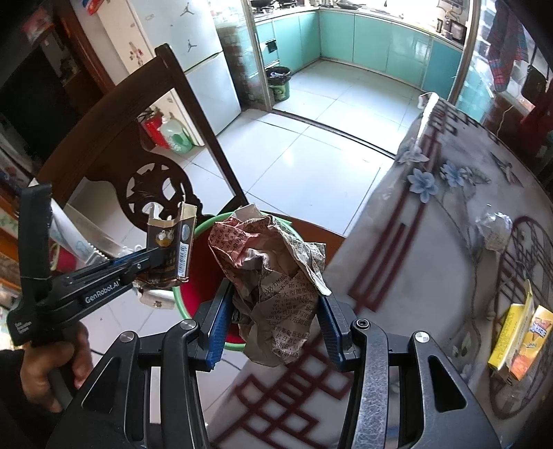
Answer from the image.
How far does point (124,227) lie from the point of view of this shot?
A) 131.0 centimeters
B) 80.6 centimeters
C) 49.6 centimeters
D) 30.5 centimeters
A
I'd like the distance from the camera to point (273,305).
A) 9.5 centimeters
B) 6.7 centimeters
A
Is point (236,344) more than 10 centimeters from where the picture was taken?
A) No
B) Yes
B
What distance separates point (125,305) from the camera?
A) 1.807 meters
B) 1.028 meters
B
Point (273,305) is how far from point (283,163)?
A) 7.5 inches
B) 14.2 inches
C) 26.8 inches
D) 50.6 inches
D
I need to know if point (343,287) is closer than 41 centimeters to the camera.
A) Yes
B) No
A
